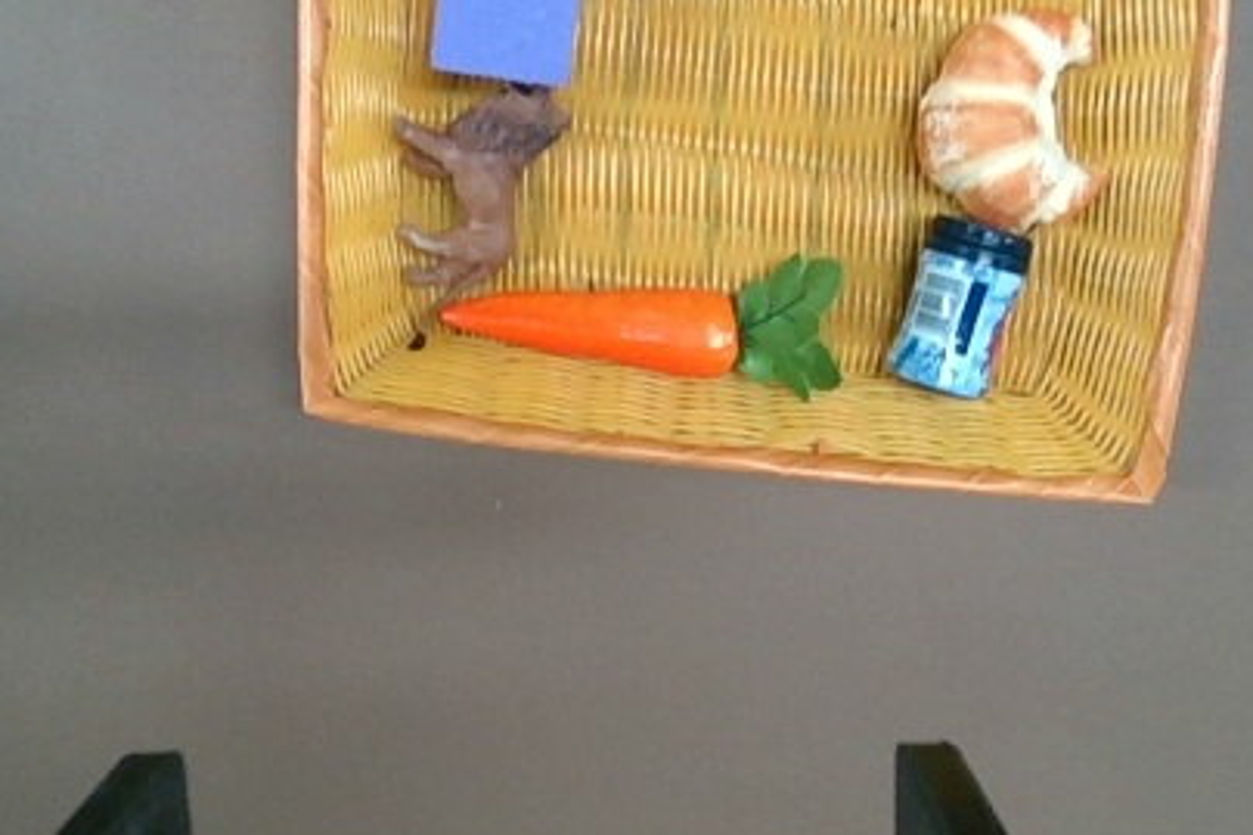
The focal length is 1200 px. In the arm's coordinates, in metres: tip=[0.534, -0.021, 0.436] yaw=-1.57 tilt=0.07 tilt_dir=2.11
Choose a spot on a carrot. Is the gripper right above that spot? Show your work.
Carrot: at (671, 330)
Spot straight below the gripper: (646, 323)
Offset right in the picture ~ 0.011 m
Offset up in the picture ~ -0.003 m
Picture right, in the arm's axes = (cos(yaw), sin(yaw)) = (cos(-1.57), sin(-1.57)) = (0.001, -1.000)
Picture up, in the arm's axes = (-sin(yaw), cos(yaw)) = (1.000, 0.001)
Move = offset right * picture right + offset up * picture up = 0.011 * (0.001, -1.000) + (-0.003) * (1.000, 0.001) = (-0.003, -0.011) m
Target = tip + move = (0.534, -0.021) + (-0.003, -0.011) = (0.531, -0.032) m
Distance to move = sqrt((-0.003)**2 + (-0.011)**2) = 0.011 m
Lined up (within 0.02 m)? 0.011 < 0.02, so yes
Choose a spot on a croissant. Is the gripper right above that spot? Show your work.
Croissant: at (987, 144)
Spot straight below the gripper: (646, 323)
Offset right in the picture ~ 0.152 m
Offset up in the picture ~ 0.083 m
Picture right, in the arm's axes = (cos(yaw), sin(yaw)) = (cos(-1.57), sin(-1.57)) = (0.001, -1.000)
Picture up, in the arm's axes = (-sin(yaw), cos(yaw)) = (1.000, 0.001)
Move = offset right * picture right + offset up * picture up = 0.152 * (0.001, -1.000) + 0.083 * (1.000, 0.001) = (0.083, -0.152) m
Target = tip + move = (0.534, -0.021) + (0.083, -0.152) = (0.617, -0.173) m
Distance to move = sqrt(0.083**2 + (-0.152)**2) = 0.173 m
Lined up (within 0.02 m)? 0.173 >= 0.02, so no
